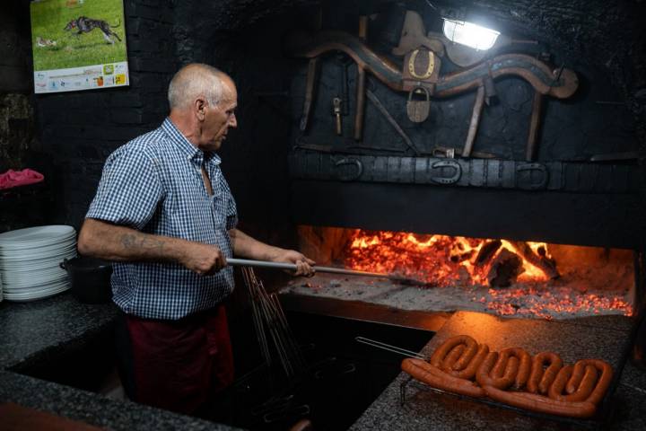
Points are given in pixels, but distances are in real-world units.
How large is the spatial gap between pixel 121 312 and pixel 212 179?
871 millimetres

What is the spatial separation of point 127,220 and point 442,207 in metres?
3.09

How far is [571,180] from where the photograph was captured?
14.3ft

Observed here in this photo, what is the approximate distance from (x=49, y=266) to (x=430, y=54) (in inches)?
132

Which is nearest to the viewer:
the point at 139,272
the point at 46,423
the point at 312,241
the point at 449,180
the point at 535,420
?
the point at 46,423

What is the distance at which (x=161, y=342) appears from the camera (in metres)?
2.78

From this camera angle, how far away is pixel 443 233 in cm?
489

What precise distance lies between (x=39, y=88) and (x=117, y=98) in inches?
30.9

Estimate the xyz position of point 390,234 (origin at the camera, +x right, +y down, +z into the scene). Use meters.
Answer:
(0.72, 0.21, 5.76)

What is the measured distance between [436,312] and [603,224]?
1518 mm

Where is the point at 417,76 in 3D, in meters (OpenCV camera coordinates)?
(0.80, -1.18, 4.60)

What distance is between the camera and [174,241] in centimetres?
244

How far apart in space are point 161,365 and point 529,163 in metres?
3.23

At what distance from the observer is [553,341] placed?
124 inches

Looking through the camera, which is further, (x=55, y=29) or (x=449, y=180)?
(x=449, y=180)

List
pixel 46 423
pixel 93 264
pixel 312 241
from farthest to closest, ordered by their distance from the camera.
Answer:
pixel 312 241 → pixel 93 264 → pixel 46 423

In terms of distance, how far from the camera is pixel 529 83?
14.3 ft

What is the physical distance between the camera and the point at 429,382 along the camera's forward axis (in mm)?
2223

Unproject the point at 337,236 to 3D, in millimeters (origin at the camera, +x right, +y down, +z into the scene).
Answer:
(160, 228, 5863)

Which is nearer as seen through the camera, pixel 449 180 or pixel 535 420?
pixel 535 420

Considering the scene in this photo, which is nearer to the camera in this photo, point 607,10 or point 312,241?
point 607,10

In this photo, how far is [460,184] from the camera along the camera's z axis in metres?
4.66

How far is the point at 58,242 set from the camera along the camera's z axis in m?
3.58
